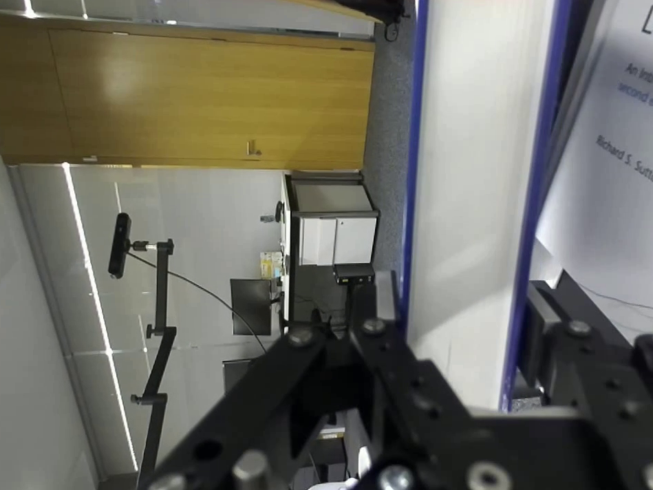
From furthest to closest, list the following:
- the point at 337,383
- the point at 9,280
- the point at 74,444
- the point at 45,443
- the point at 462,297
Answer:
the point at 74,444
the point at 45,443
the point at 9,280
the point at 462,297
the point at 337,383

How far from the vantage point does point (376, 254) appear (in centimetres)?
373.4

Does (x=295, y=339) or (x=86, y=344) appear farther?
(x=86, y=344)

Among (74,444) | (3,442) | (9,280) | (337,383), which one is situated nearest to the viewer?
(337,383)

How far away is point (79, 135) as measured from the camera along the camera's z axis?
12.157 feet

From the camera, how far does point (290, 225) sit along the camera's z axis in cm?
358.1

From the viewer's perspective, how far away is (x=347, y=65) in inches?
143.20

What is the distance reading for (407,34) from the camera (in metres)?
2.899

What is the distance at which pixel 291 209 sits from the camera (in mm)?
3599

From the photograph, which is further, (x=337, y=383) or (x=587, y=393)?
(x=337, y=383)

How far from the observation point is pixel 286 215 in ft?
12.252

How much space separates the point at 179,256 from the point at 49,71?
69.64 inches

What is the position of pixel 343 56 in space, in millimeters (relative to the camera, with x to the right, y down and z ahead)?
(138, -1443, 3604)

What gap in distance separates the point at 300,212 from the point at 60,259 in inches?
91.21

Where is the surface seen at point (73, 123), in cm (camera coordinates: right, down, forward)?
(-187.8, -90.9, 365.5)

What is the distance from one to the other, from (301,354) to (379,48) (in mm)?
3712

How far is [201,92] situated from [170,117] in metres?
0.312

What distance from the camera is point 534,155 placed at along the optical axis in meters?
0.129

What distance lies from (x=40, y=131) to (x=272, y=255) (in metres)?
2.021

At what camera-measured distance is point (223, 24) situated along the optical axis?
3489 millimetres

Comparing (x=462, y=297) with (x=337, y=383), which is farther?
(x=462, y=297)

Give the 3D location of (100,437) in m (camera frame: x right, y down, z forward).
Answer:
(-2.518, 2.154, 5.453)

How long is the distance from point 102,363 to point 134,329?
1.673ft
